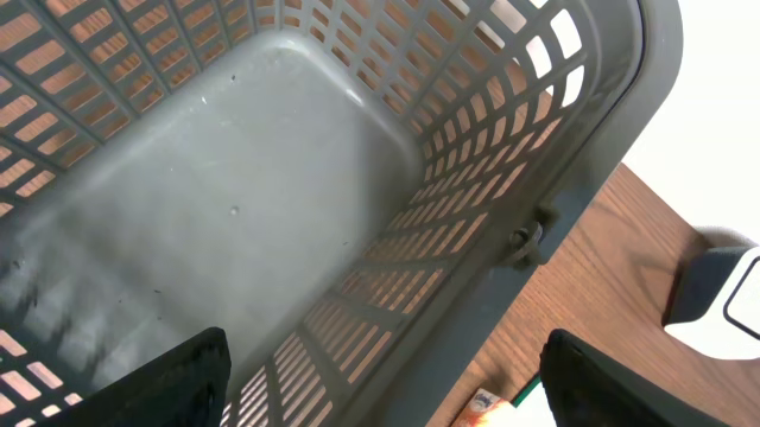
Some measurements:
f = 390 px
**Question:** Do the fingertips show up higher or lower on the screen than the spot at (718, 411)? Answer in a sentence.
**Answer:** In the image, the fingertips appear higher than the spot at (718, 411).

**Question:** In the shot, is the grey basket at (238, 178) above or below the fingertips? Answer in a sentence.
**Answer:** In the shot, the grey basket at (238, 178) is above the fingertips.

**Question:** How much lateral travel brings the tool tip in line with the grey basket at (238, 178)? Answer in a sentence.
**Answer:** Lining my fingers up with the grey basket at (238, 178) takes a sideways move of 0.137m to the left.

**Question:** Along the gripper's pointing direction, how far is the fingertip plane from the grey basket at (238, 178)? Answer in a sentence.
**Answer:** Along the tool axis, the grey basket at (238, 178) sits beyond the tool tip by 0.272m.

